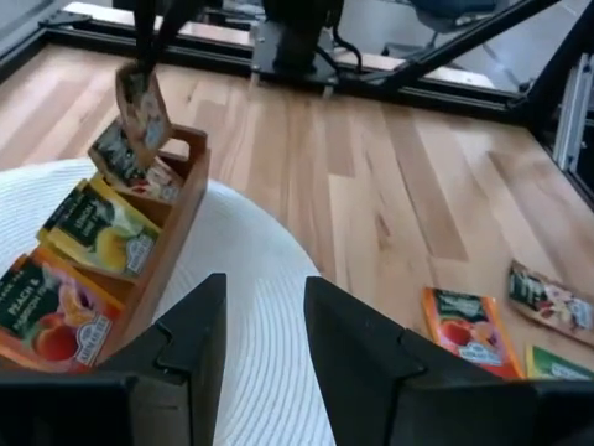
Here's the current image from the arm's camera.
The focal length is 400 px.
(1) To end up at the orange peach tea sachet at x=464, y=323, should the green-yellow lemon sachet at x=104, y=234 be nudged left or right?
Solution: Right
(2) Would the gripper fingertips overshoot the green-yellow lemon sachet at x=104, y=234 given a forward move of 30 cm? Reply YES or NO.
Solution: YES
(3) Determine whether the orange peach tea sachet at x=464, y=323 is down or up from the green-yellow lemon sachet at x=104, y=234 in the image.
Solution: Down
